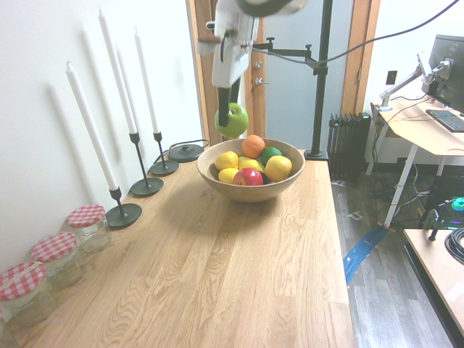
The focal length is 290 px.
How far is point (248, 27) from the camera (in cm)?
54.6
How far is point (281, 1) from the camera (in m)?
0.418
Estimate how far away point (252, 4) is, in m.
0.428
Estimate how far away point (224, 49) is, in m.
0.515
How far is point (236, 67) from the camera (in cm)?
57.8
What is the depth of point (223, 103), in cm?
61.8
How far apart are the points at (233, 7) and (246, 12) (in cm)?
9.2
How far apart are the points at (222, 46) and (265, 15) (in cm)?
9.6
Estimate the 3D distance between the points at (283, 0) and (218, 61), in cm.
15.6
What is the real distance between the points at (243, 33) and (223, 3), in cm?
6.3
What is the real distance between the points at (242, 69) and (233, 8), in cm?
13.4
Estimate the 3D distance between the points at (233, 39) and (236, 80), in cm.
12.3
